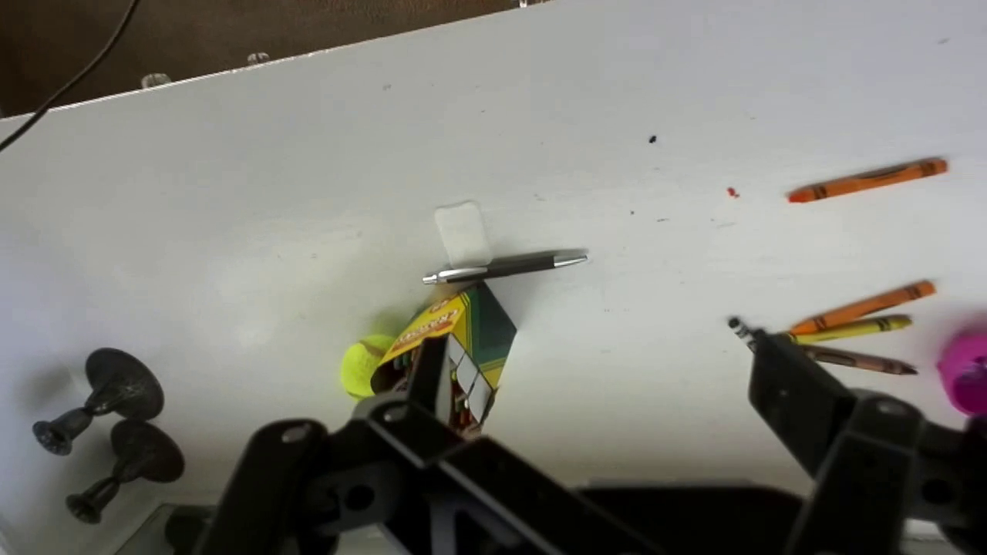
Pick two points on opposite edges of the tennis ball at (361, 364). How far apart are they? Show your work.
Actual size ≈ 5.3 cm
Endpoints: (350, 395), (374, 334)
Size in the image = √((374 - 350)² + (395 - 334)²) = 66 px
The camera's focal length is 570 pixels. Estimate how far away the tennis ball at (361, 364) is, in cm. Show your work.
Distance = focal length · actual size / size in the image = 570 · 5.3 / 66 = 45.8 cm
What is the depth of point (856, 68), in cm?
33.8
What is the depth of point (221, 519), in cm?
8.6
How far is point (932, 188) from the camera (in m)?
0.357
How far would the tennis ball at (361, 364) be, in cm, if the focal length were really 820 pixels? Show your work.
Distance = focal length · actual size / size in the image = 820 · 5.3 / 66 = 65.8 cm
